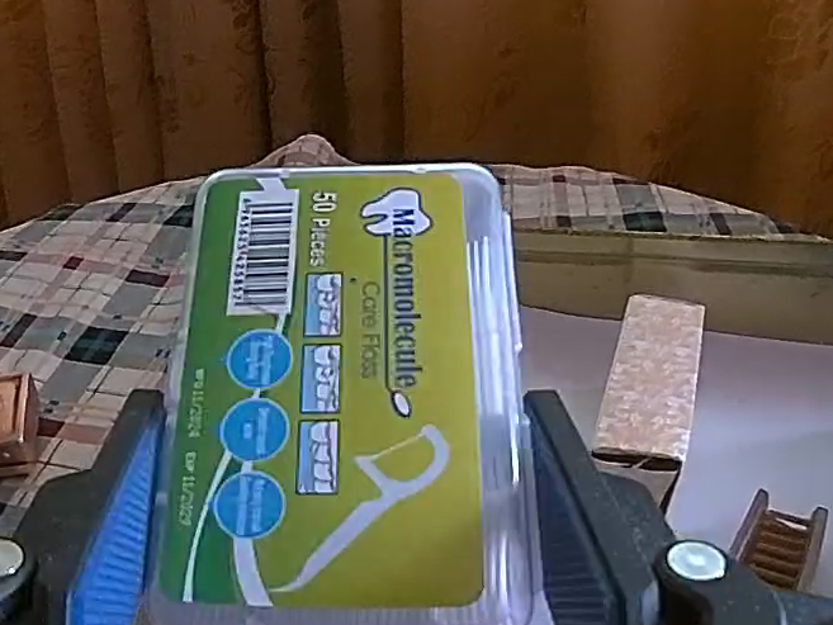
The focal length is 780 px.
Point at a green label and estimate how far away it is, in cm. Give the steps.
Location: (350, 398)
Opposite edges: (181, 390), (476, 390)
Span in pixels = 476 − 181 = 295 px
Physical span ≈ 4.2 cm
Distance from the camera = focal length × physical span / span in pixels = 780 × 4.2 / 295 = 11.1 cm
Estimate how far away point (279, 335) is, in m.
0.11
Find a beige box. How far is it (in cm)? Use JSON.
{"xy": [652, 392], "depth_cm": 19.2}
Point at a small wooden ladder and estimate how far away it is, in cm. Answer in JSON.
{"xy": [786, 533], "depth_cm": 16.8}
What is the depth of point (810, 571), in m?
0.15
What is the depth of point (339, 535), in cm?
9.5
